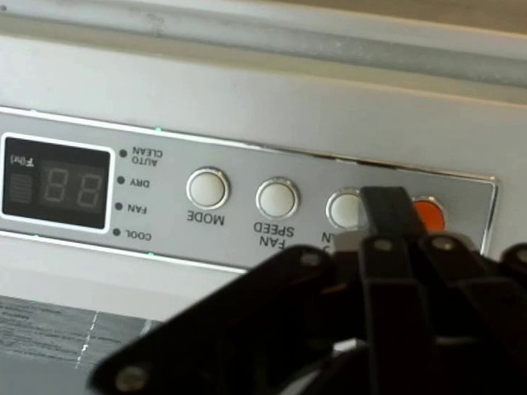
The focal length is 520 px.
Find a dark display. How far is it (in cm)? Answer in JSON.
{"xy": [56, 183], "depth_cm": 19.5}
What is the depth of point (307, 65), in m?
0.191
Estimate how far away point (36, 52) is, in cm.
18.8
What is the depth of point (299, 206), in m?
0.191
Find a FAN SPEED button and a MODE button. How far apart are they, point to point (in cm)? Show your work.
FAN SPEED button: at (278, 198), depth ~ 19.0 cm
MODE button: at (208, 189), depth ~ 19.1 cm
Offset in the image plane ~ 2.6 cm
Depth offset = 19.1 - 19.0 = 0.1 cm
Distance = sqrt(offset in the image plane**2 + depth offset**2) = sqrt(2.6**2 + 0.1**2) = 2.6 cm
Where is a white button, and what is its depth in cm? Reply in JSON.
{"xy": [342, 209], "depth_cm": 19.0}
